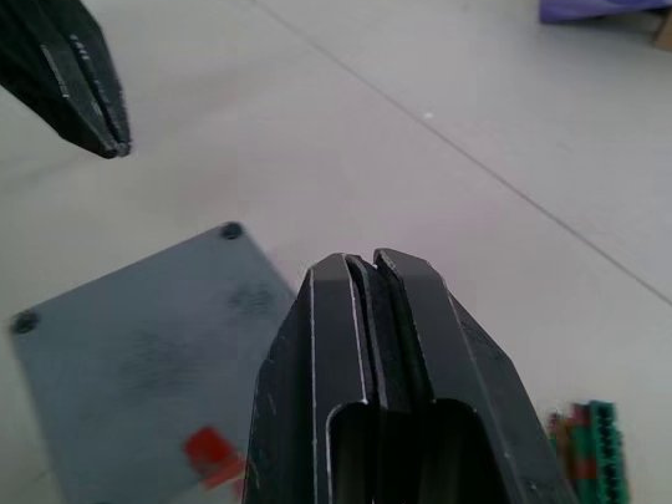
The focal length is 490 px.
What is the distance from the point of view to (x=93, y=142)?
133mm

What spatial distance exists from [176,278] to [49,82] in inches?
2.46

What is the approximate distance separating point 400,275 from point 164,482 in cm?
7.7

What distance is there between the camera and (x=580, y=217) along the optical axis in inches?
10.23

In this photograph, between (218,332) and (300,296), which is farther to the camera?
(218,332)

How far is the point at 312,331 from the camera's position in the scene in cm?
6.6

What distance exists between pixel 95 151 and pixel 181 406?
75 mm

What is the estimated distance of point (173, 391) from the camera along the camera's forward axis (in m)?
0.12

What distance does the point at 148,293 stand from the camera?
0.14 meters

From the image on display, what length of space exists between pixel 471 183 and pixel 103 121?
7.82 inches

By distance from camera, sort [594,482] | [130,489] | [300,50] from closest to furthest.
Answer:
1. [130,489]
2. [594,482]
3. [300,50]

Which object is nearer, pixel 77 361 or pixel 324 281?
pixel 324 281

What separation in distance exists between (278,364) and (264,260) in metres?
0.09

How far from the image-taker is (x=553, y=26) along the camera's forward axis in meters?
0.39

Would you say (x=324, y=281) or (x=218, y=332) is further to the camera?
(x=218, y=332)

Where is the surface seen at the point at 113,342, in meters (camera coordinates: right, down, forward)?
(-0.061, 0.025, 0.131)

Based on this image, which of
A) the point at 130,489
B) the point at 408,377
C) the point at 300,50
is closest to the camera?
the point at 408,377

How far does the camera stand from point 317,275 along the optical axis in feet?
0.26

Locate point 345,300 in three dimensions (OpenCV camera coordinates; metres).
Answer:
(0.001, 0.007, 0.071)

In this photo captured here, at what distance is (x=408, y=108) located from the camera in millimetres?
320

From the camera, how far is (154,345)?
0.13 metres

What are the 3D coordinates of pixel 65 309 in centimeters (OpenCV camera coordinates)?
(-7.9, 1.7, 13.7)
